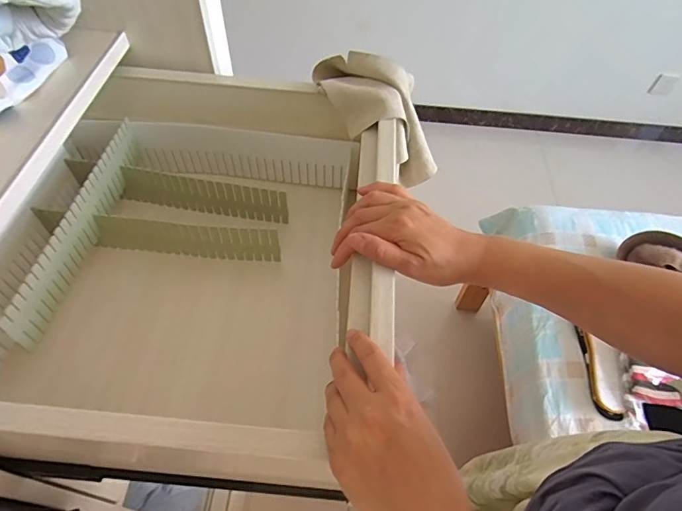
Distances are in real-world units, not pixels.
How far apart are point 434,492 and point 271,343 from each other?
294 millimetres

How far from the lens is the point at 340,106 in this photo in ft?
1.717

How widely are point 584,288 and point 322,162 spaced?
0.392 m

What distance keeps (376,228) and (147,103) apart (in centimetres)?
39.2

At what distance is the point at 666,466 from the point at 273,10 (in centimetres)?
204.6

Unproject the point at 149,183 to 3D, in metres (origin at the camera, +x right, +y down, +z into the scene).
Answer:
(-0.264, -0.099, 0.599)

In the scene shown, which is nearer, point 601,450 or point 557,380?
point 601,450

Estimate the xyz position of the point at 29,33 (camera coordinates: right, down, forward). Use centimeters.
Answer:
(-30.3, -21.6, 42.2)

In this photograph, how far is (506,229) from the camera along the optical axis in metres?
1.142

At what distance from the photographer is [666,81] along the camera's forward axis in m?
1.801

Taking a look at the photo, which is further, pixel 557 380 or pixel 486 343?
pixel 486 343

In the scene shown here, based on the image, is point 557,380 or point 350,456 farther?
point 557,380

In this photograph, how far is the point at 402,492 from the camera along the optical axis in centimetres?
26.0

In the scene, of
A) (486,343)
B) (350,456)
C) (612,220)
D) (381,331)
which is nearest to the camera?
(350,456)

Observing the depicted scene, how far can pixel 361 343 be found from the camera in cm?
32.9

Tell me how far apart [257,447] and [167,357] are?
24.1 cm

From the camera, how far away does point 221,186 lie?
589mm

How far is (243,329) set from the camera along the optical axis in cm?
52.9

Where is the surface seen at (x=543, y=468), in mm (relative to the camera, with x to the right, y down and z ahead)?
(241, 254, 516)

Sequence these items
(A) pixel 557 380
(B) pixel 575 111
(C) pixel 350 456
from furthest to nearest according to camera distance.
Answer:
(B) pixel 575 111 → (A) pixel 557 380 → (C) pixel 350 456

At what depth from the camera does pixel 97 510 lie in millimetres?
591

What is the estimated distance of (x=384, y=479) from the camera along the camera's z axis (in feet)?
0.866

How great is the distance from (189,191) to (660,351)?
55.1cm
